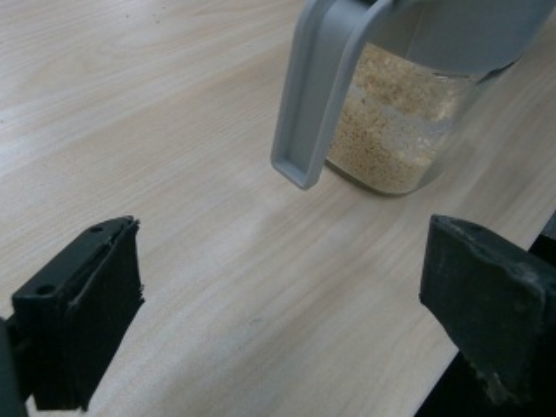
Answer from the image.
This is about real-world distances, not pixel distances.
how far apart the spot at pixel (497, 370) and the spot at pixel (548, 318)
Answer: roughly 17 mm
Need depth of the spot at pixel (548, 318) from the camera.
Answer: I'd estimate 66 mm.
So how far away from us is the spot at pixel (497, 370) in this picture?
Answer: I'd say 77 mm.
